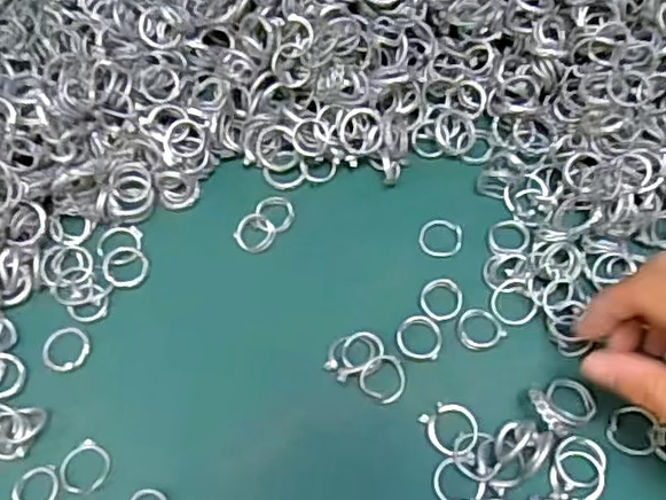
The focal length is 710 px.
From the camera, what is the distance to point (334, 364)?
0.329 metres

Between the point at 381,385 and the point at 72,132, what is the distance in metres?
0.202

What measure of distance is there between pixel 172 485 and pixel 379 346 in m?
0.112

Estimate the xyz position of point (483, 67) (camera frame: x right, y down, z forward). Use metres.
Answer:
(0.081, -0.099, 0.388)

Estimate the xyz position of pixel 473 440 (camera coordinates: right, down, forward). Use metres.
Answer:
(0.061, 0.083, 0.310)

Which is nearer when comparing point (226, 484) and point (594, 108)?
point (226, 484)

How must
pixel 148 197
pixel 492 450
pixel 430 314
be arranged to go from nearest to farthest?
pixel 492 450 < pixel 430 314 < pixel 148 197

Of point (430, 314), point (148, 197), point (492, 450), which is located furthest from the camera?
point (148, 197)

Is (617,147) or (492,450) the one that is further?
(617,147)

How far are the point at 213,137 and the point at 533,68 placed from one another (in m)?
0.171

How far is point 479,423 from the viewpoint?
0.314 metres

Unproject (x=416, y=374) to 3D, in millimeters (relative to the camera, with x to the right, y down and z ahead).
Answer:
(38, 57, 326)

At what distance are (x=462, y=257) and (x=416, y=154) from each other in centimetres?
6.4

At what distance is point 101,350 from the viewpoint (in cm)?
34.2

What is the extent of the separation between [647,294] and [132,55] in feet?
0.918

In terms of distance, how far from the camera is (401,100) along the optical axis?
1.252ft

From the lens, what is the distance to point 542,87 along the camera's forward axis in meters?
0.375

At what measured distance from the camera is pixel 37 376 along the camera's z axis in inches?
13.26

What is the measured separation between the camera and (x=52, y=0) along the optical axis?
39.5cm

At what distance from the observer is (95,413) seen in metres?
0.328

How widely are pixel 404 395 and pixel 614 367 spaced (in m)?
0.092

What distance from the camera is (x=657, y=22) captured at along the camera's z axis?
0.353m

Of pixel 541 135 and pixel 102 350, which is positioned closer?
pixel 102 350
